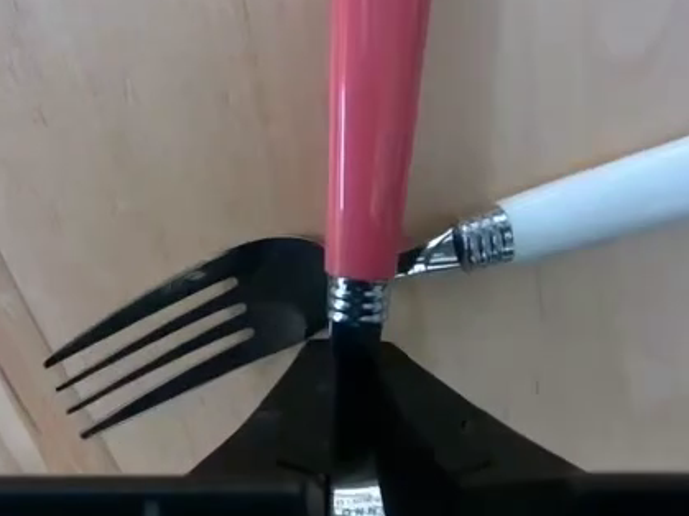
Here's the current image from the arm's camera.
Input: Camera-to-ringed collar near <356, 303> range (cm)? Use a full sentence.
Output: In camera coordinates, the ringed collar near <356, 303> has a depth of 9.8 centimetres.
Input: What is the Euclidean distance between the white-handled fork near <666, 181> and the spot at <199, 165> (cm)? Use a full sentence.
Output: As the crow flies, the white-handled fork near <666, 181> to the spot at <199, 165> is 9.2 centimetres.
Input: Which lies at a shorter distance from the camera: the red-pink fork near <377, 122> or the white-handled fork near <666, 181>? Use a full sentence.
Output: Between the red-pink fork near <377, 122> and the white-handled fork near <666, 181>, the one more in the foreground is the red-pink fork.
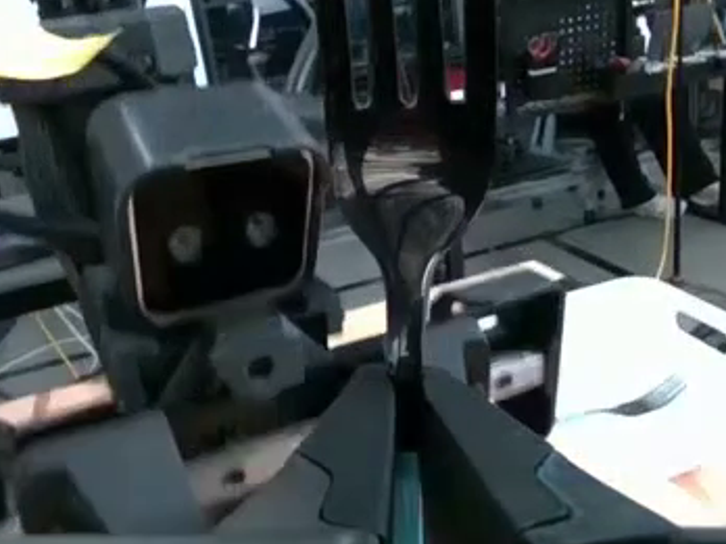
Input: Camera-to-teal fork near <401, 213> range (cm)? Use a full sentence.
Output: In camera coordinates, the teal fork near <401, 213> has a depth of 10.3 centimetres.
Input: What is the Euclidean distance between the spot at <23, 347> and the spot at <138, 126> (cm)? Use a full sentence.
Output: As the crow flies, the spot at <23, 347> to the spot at <138, 126> is 269.5 centimetres.
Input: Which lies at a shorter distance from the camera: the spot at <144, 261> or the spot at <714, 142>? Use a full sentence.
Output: Between the spot at <144, 261> and the spot at <714, 142>, the one more in the foreground is the spot at <144, 261>.
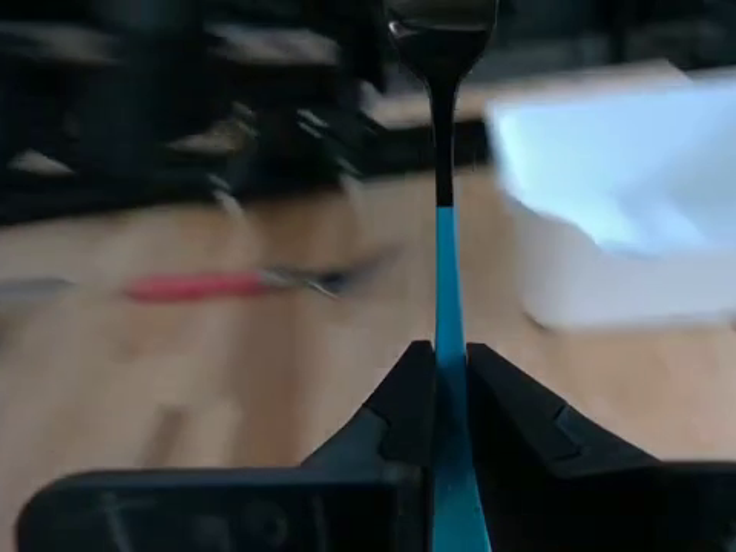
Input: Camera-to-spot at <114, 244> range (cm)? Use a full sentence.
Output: In camera coordinates, the spot at <114, 244> has a depth of 42.1 centimetres.
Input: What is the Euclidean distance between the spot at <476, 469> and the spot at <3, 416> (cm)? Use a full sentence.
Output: As the crow flies, the spot at <476, 469> to the spot at <3, 416> is 30.6 centimetres.
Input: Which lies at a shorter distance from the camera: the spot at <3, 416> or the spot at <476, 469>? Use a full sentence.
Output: Between the spot at <3, 416> and the spot at <476, 469>, the one more in the foreground is the spot at <476, 469>.
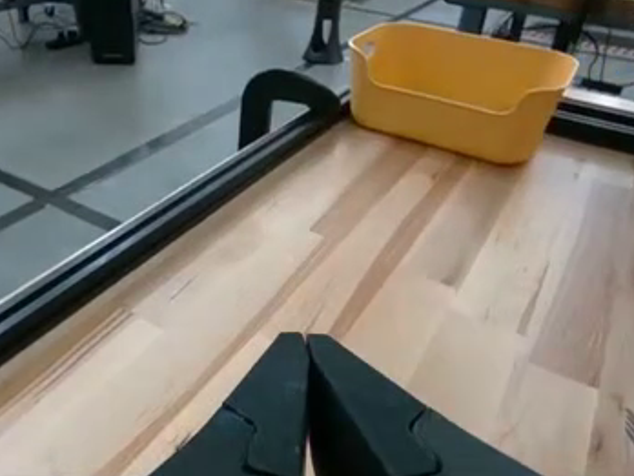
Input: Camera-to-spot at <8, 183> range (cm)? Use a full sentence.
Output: In camera coordinates, the spot at <8, 183> has a depth of 217.4 centimetres.
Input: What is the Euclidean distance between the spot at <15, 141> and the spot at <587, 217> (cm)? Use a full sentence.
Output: As the crow flies, the spot at <15, 141> to the spot at <587, 217> is 253.6 centimetres.
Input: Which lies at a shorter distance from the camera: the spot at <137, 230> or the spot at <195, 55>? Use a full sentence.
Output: Between the spot at <137, 230> and the spot at <195, 55>, the one more in the foreground is the spot at <137, 230>.
